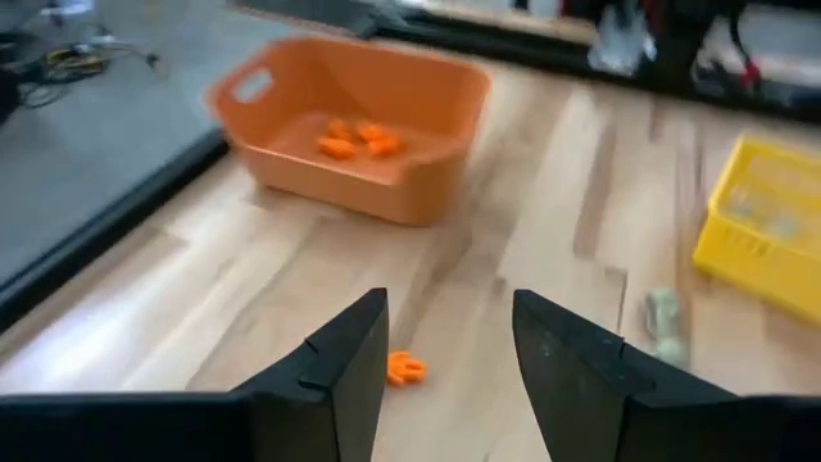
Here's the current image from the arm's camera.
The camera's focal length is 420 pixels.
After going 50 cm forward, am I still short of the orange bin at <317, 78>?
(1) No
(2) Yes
1
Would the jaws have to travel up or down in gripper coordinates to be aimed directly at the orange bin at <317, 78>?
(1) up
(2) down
1
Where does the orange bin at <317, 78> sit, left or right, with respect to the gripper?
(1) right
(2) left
2
